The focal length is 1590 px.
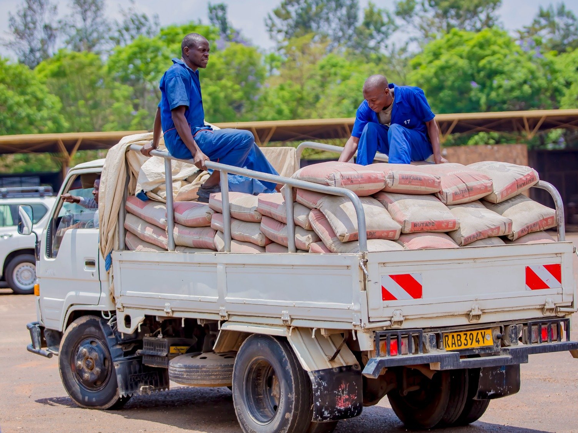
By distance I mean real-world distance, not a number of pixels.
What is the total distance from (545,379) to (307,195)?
5.57m

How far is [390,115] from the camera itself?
12.9 m

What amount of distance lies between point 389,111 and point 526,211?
2.63 metres

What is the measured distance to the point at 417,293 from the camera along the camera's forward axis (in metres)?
9.20

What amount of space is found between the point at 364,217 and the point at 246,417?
229 cm

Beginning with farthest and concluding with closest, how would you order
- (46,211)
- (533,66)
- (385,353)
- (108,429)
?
(533,66) > (46,211) > (108,429) > (385,353)

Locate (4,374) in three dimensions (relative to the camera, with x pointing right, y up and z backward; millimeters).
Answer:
(-3043, -1690, -17016)

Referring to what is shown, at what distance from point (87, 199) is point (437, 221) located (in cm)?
529

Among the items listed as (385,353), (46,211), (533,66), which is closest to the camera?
(385,353)

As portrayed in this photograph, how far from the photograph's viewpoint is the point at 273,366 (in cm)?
1009

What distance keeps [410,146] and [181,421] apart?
283cm

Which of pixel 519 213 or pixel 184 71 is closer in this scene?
pixel 519 213

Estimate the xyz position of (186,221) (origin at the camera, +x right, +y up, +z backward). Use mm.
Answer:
(-756, -35, -11703)

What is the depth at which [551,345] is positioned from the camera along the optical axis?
10.1 metres

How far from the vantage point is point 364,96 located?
41.3 feet

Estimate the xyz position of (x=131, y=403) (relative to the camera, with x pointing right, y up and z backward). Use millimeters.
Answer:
(-1416, -1685, -14344)

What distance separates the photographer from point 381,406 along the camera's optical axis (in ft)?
44.2

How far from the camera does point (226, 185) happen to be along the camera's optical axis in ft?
35.8

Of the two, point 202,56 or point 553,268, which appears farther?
point 202,56

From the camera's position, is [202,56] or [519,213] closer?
[519,213]

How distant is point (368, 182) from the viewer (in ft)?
31.9

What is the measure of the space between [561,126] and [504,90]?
1912 centimetres

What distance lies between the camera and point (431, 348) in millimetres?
9367
